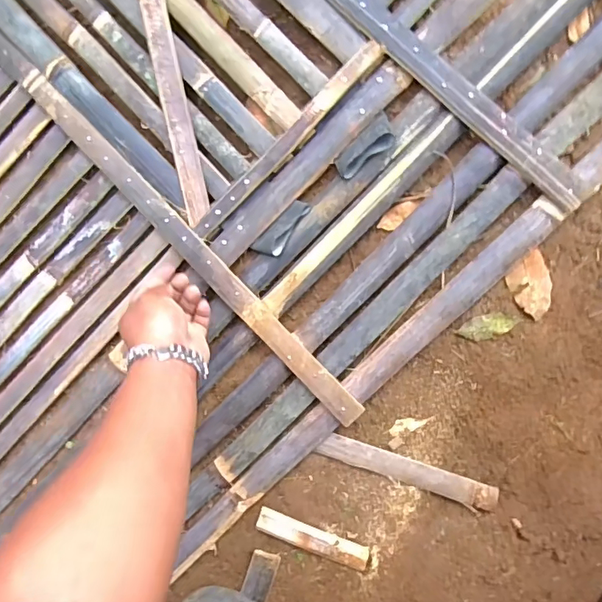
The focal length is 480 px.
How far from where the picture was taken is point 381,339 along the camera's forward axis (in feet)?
1.806

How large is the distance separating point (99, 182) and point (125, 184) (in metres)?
0.044

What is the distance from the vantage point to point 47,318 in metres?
0.605

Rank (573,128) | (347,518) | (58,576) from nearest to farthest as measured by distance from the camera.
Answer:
(58,576)
(573,128)
(347,518)

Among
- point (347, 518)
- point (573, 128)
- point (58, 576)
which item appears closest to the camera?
point (58, 576)

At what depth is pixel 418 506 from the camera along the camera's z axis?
55.0cm

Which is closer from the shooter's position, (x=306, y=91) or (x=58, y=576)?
(x=58, y=576)

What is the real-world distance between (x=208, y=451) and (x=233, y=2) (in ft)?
1.717

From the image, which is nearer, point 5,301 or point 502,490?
point 502,490

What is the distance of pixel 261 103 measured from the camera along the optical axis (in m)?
0.565

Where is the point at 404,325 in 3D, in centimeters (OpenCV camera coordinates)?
(11.5, 2.7, 53.8)

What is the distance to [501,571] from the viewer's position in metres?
0.542

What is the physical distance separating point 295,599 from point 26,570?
1.272 feet

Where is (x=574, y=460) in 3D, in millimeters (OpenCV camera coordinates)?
(296, 172, 523)

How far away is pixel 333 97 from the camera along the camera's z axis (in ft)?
1.783

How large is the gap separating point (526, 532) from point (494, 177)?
393 mm

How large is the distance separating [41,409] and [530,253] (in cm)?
61.1

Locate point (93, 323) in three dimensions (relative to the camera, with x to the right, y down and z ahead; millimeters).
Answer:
(-256, 27, 598)

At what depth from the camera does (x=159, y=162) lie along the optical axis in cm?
58.1

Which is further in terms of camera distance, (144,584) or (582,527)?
(582,527)

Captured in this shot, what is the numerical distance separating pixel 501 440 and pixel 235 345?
1.036ft

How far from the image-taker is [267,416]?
55.9 cm

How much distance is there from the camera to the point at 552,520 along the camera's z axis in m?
0.533
